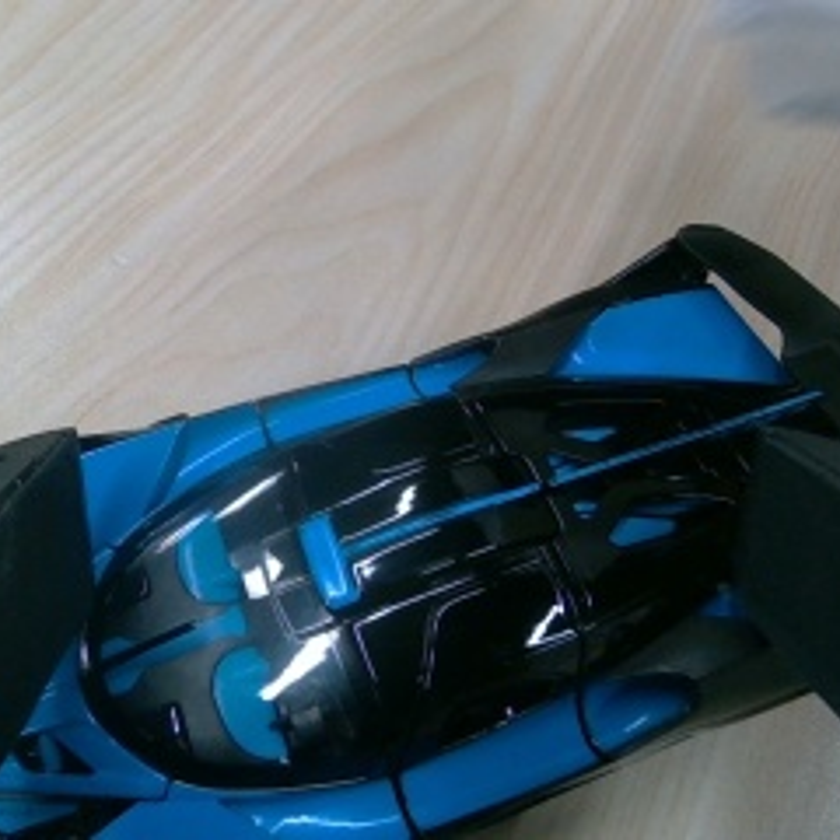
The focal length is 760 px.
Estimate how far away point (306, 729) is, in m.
0.087
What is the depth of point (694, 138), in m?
0.189
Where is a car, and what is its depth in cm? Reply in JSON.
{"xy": [418, 621], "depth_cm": 8.8}
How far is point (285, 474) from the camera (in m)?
0.100
